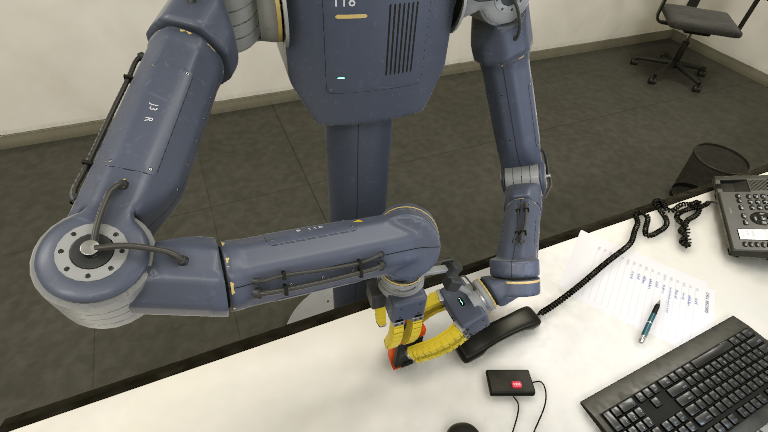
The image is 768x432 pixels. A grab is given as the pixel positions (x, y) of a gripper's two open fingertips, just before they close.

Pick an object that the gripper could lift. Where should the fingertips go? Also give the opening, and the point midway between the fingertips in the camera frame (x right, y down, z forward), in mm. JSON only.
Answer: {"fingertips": [[505, 365], [511, 408]], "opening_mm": 81, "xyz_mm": [234, 320, 808]}

